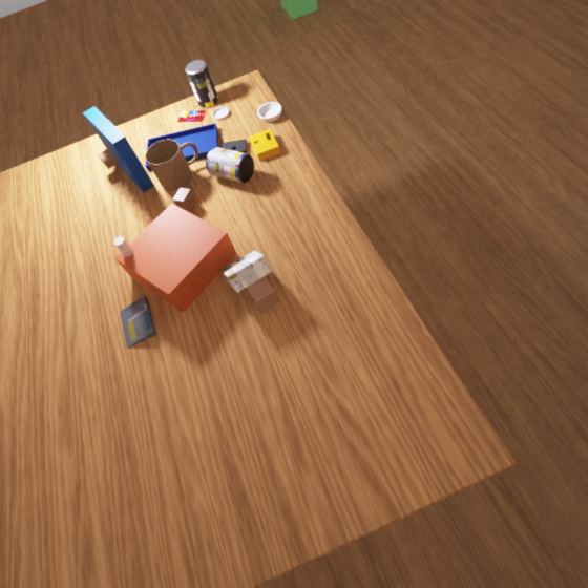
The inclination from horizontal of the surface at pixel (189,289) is 90 deg.
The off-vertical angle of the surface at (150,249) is 90 deg.
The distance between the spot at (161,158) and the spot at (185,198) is 19 centimeters.
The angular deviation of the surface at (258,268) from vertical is 38 deg.
